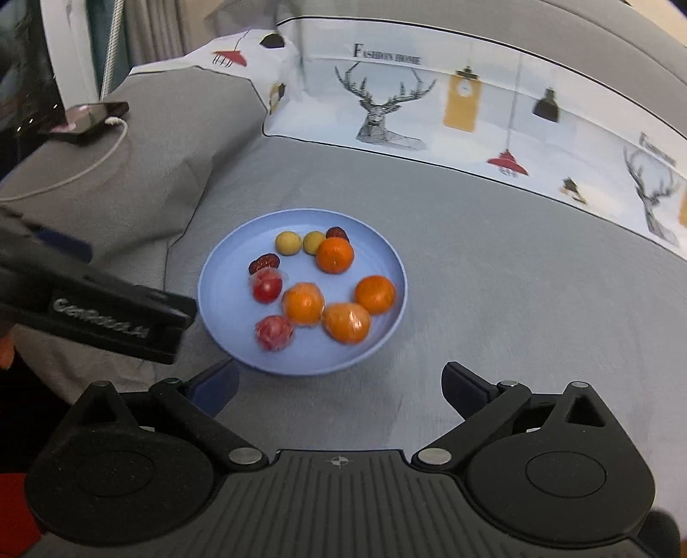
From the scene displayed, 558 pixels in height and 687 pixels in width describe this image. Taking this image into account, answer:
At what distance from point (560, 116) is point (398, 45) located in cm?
33.6

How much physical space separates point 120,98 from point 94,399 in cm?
44.6

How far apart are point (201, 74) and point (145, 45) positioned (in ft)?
1.656

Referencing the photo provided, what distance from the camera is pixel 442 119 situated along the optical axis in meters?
0.516

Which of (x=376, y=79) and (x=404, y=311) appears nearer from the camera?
(x=404, y=311)

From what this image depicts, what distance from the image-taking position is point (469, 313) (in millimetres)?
304

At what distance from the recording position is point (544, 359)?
0.270 metres

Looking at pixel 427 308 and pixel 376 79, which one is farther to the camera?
pixel 376 79

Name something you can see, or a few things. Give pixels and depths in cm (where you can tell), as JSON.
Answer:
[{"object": "light blue plate", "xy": [386, 257], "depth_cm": 32.4}, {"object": "phone", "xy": [86, 117]}]

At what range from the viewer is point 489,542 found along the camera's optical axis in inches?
1.30

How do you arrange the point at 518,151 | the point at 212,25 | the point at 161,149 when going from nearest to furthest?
the point at 161,149, the point at 518,151, the point at 212,25

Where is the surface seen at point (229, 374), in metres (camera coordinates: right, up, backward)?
(-0.045, -0.036, -0.122)

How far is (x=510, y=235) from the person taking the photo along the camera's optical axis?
0.381m

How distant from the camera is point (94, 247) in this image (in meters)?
0.234

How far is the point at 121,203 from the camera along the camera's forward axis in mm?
255

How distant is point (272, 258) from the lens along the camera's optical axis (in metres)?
0.317

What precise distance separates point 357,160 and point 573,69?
47.3 centimetres

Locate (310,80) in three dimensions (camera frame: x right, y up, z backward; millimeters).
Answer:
(-62, 414, -544)
